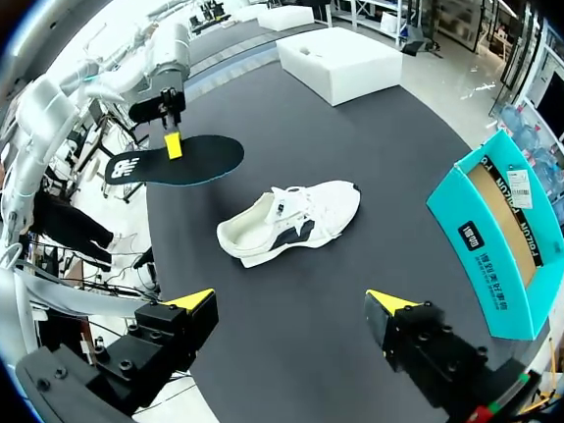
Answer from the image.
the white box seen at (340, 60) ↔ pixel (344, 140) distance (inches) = 9.8
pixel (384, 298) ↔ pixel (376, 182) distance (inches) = 15.9
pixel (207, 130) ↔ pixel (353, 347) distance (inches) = 29.9
